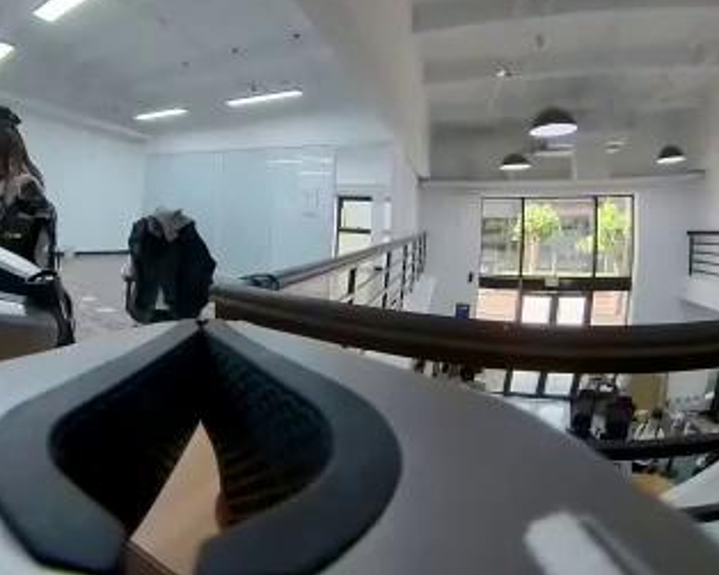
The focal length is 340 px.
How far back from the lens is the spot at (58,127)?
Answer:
3.51 metres
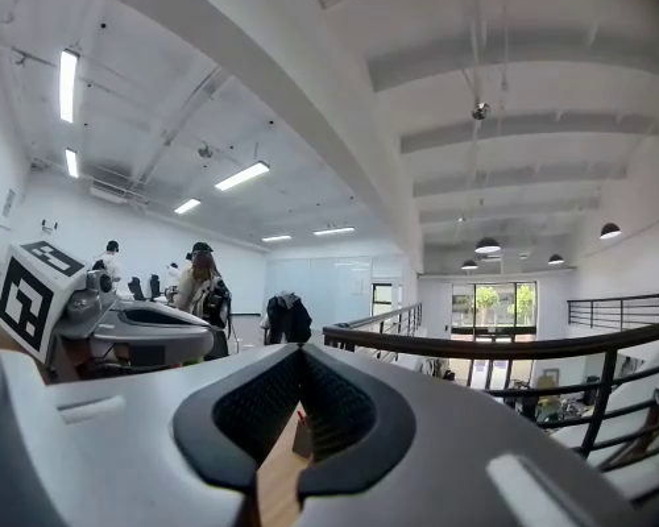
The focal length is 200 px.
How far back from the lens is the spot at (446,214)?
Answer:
4.65 metres
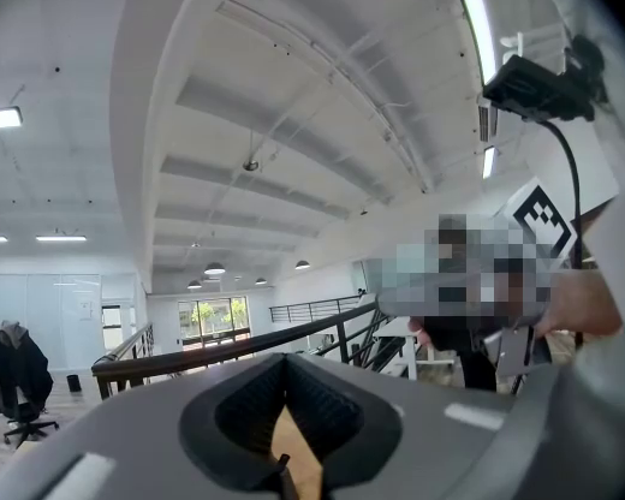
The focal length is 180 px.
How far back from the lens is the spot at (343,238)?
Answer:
5.60 metres
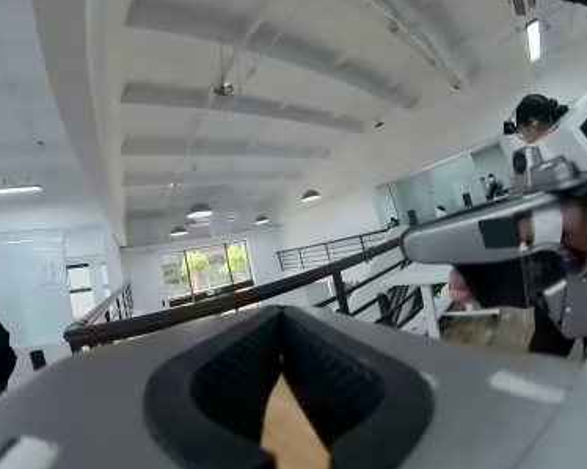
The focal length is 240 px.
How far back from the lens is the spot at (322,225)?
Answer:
5.98 metres
